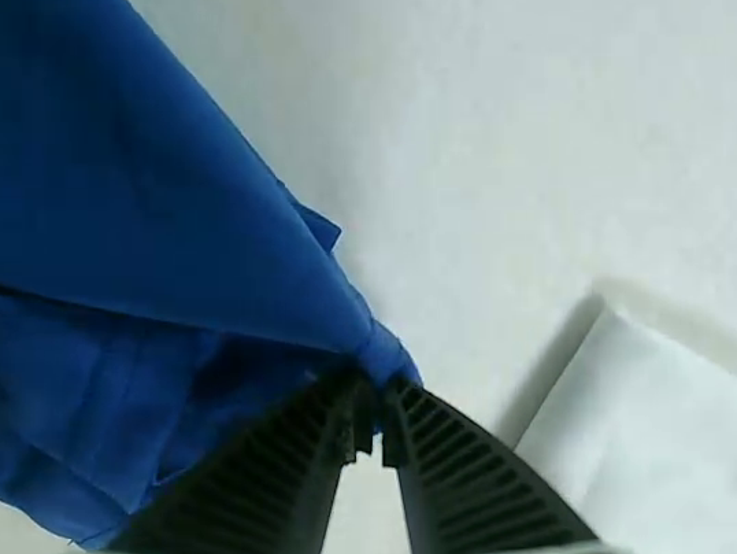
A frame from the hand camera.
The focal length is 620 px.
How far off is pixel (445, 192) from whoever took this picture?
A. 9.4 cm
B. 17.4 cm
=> B
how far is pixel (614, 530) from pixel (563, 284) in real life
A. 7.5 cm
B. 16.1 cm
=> A
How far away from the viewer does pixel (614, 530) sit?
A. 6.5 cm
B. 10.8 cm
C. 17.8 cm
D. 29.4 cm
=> C
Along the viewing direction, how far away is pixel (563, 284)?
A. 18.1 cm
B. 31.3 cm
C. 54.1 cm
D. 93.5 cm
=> A
